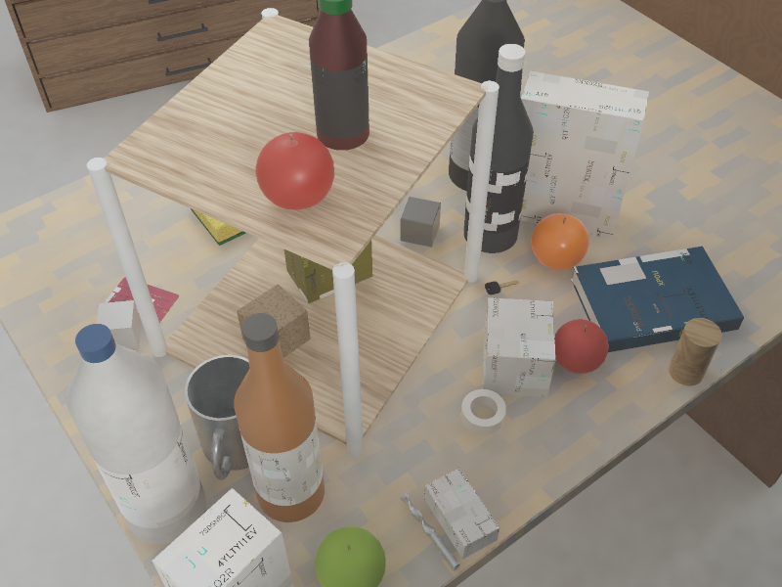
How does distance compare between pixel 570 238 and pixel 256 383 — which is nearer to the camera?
pixel 256 383

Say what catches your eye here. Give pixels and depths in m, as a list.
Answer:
- bottle (135,436): 0.802 m

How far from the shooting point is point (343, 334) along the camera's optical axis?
85.3 centimetres

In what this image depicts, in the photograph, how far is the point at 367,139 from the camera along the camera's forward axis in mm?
909

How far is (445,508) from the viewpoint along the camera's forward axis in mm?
954

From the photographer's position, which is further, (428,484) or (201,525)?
(428,484)

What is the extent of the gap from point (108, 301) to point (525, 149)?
576 mm

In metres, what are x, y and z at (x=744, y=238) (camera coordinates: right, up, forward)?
(0.493, 0.077, 1.249)

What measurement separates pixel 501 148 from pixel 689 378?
0.358 m

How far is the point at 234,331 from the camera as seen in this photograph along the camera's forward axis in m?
1.141

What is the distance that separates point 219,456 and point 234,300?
28.4 centimetres

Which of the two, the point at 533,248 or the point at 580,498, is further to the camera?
the point at 580,498

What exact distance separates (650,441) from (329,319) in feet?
3.696

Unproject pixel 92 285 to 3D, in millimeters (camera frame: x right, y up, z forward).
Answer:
(-400, 11, 1198)

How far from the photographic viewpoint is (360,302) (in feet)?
3.837

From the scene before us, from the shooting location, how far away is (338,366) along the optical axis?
1105 millimetres

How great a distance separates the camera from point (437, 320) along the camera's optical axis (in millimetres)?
1150

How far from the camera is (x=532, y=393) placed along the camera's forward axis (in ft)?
3.533
